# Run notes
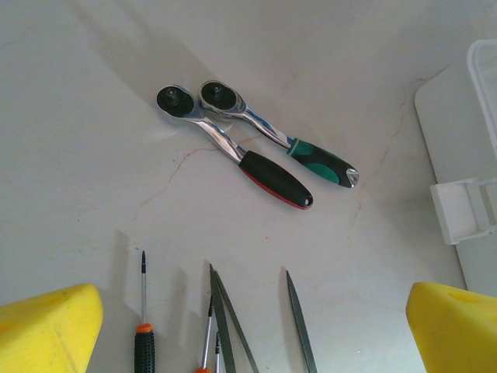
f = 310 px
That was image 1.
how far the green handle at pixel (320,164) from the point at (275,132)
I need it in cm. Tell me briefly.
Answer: 4.6 cm or so.
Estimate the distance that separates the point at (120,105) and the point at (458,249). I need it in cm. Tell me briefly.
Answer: Roughly 32.8 cm in a straight line.
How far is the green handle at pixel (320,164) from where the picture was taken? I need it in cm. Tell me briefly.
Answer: Maybe 25.5 cm.
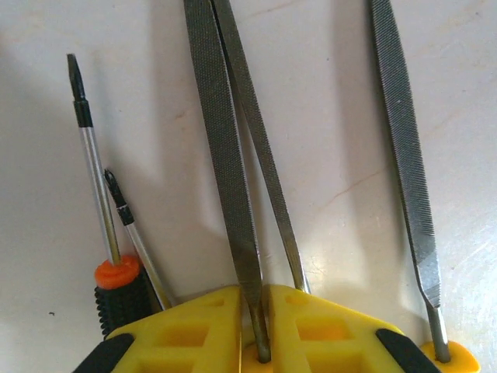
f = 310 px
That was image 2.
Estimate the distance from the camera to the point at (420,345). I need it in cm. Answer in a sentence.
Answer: I'd estimate 9.9 cm.
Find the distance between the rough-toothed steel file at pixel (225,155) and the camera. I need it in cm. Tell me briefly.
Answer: Approximately 7.4 cm.
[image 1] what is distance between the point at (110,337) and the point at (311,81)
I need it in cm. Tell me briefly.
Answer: About 26.5 cm.
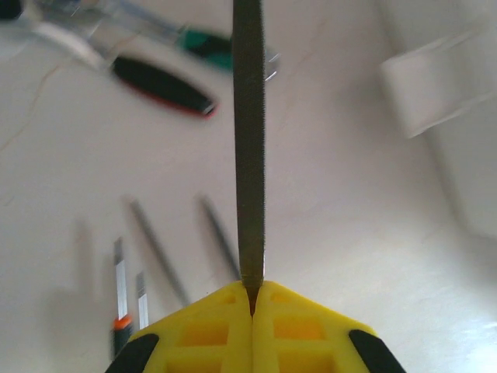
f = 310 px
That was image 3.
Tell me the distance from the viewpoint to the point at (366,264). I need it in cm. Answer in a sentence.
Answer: It's 22.8 cm away.
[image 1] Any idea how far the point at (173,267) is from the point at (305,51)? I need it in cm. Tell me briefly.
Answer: Around 22.8 cm.
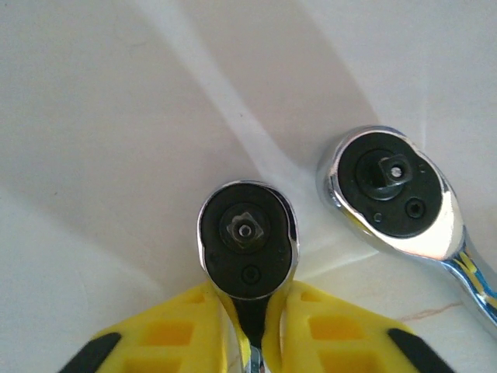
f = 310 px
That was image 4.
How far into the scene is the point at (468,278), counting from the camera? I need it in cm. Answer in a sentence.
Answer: That's 9.0 cm.
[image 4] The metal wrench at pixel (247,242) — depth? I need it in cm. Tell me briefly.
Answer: Roughly 7.3 cm.
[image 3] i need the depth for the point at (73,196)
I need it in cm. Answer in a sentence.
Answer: The point at (73,196) sits about 19.1 cm away.
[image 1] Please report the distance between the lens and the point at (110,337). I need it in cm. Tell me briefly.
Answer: 20.8 cm or so.
